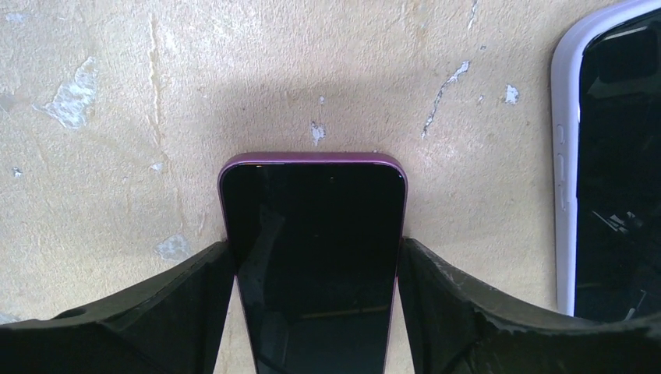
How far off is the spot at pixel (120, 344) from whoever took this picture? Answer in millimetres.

66 mm

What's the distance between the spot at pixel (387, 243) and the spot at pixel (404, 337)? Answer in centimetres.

7.5 cm

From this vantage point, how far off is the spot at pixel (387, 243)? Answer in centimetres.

13.8 cm

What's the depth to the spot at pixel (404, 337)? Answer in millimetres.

182 mm

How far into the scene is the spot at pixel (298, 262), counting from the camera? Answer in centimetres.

14.2 cm

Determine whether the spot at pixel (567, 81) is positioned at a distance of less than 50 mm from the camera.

no

